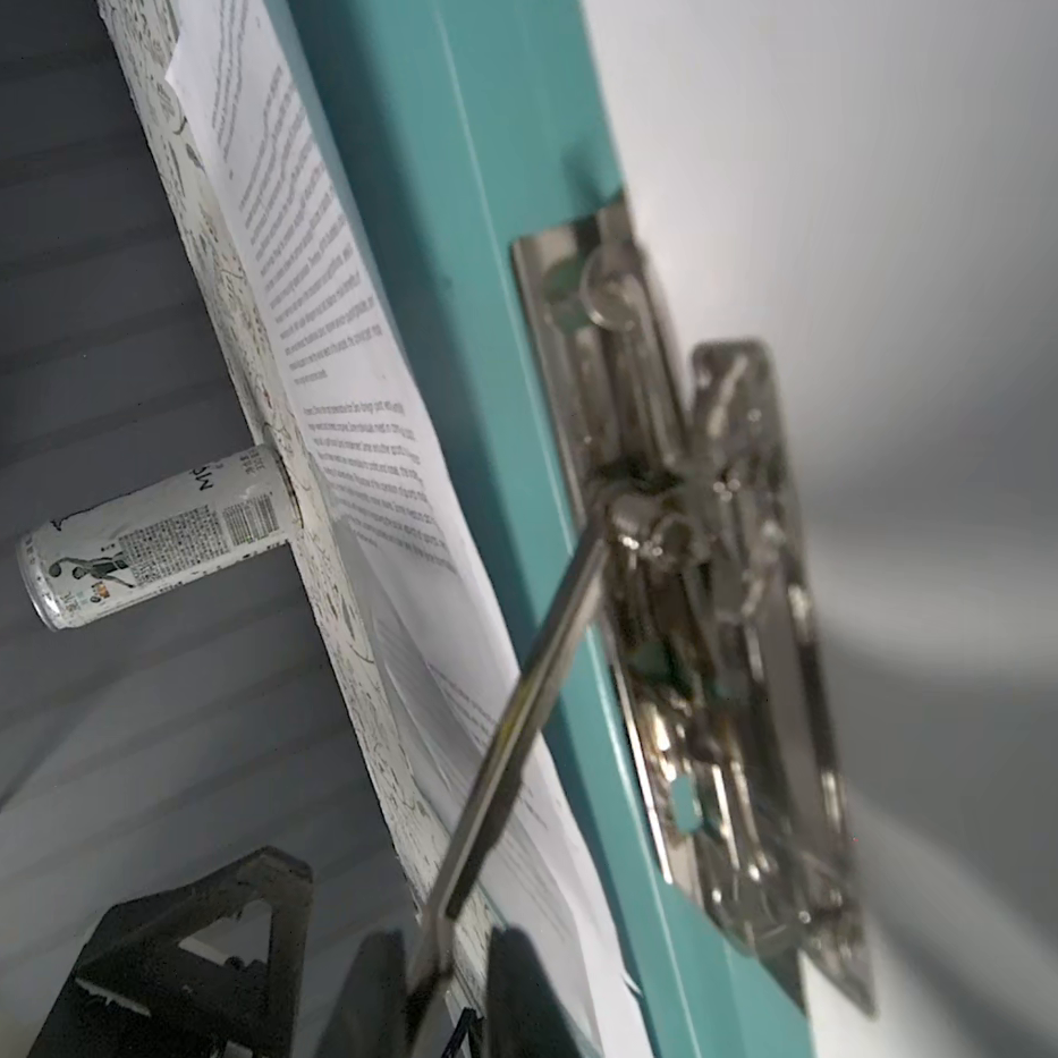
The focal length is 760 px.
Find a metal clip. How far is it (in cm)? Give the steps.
Position in the image: (709, 624)
Edge pixels: (615, 202), (795, 955)
Apparent size = sqrt((795 - 615)^2 + (955 - 202)^2) = 774 px
Actual size ≈ 8.3 cm
Distance from the camera = focal length * actual size / apparent size = 760 * 8.3 / 774 = 8.1 cm
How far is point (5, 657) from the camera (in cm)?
56.3
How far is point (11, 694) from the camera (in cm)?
56.8
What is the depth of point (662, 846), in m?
0.11
